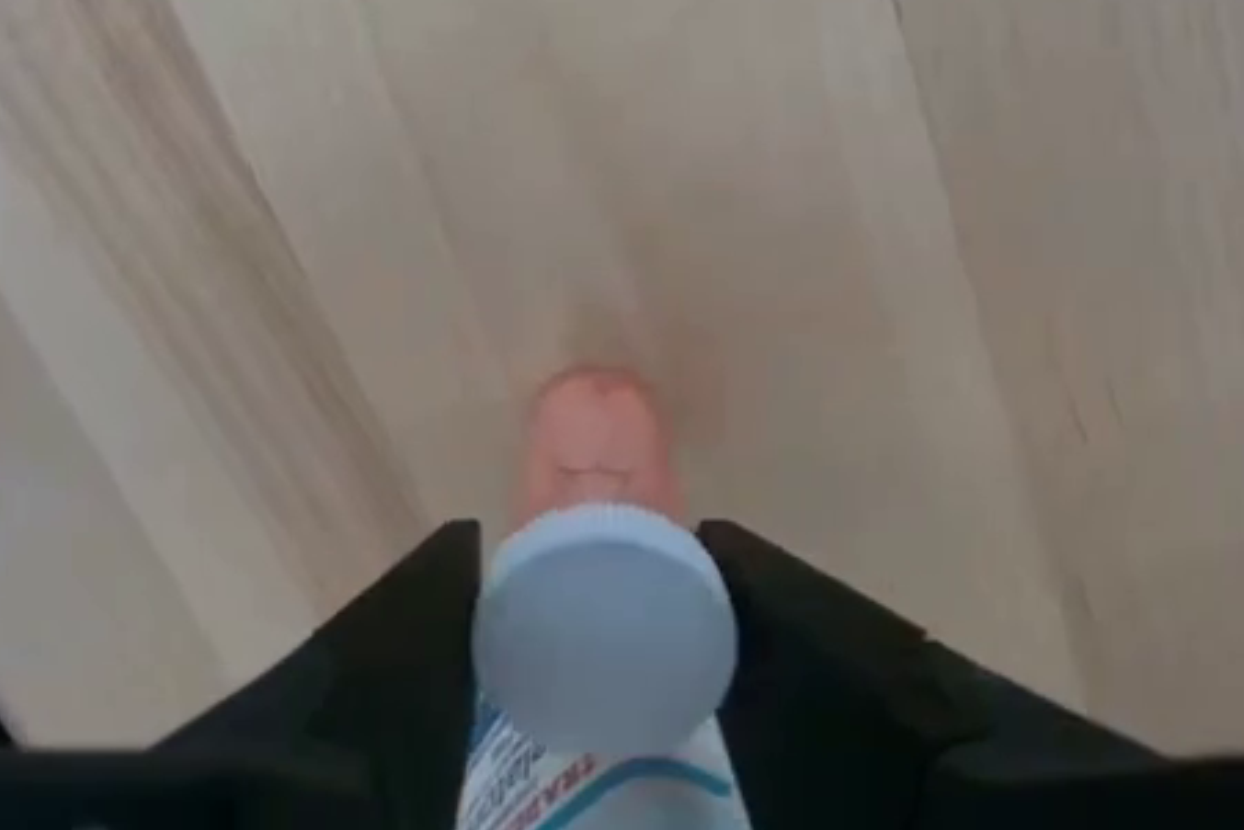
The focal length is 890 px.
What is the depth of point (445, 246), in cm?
13.8
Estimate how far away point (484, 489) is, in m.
0.151
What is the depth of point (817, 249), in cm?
13.7
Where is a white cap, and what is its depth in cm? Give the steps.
Pixel: (608, 641)
Opposite edges: (475, 628), (735, 628)
Size in pixels = 735 - 475 = 260 px
Real size ≈ 2.4 cm
Depth = focal length · real size / size in pixels = 890 · 2.4 / 260 = 8.2 cm
